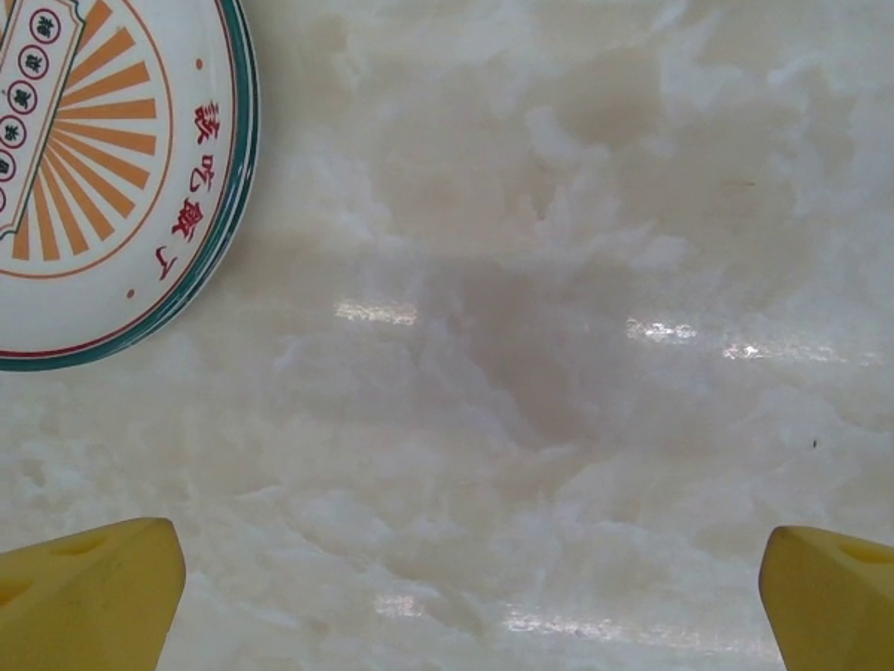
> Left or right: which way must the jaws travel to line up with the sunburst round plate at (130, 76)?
Left.
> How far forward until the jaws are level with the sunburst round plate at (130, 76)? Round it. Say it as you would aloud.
Seventeen centimetres.
